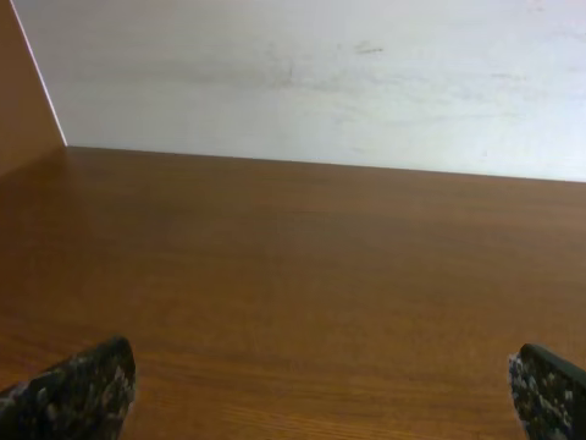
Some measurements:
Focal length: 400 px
the spot at pixel (297, 267) camera distance ... 40.6 cm.
the spot at pixel (297, 267) to the spot at pixel (579, 374) straight line ... 34.0 cm.
nearer item, the spot at pixel (325, 302) vs the spot at pixel (579, 374) ... The spot at pixel (579, 374).
